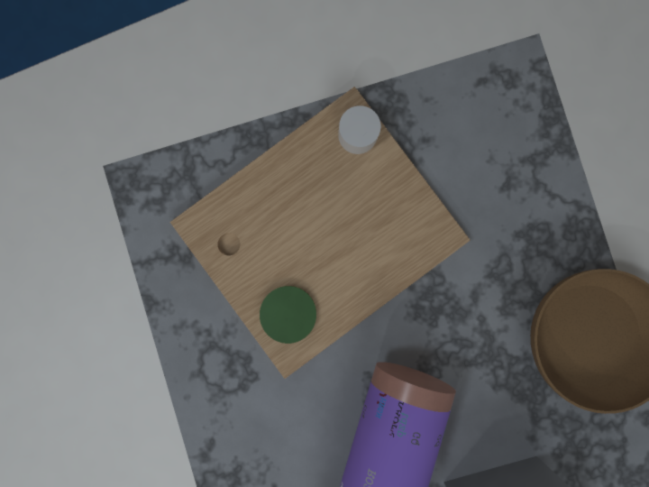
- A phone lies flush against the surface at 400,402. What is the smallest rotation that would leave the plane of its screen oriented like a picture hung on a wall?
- roughly 67°
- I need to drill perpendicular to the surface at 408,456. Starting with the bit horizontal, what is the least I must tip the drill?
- roughly 84°
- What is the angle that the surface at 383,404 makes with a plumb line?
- roughly 44°
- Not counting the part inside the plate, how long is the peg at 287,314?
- roughly 6 mm
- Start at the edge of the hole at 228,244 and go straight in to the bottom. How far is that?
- roughly 7 mm
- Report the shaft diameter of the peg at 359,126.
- roughly 35 mm
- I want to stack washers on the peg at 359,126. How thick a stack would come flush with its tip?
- roughly 27 mm
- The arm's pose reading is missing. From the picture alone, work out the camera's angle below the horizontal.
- roughly 88°
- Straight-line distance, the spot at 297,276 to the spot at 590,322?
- roughly 268 mm
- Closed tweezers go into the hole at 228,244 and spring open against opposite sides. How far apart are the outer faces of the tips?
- roughly 20 mm
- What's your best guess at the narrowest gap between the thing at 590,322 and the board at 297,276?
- roughly 78 mm
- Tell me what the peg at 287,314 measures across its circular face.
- roughly 51 mm
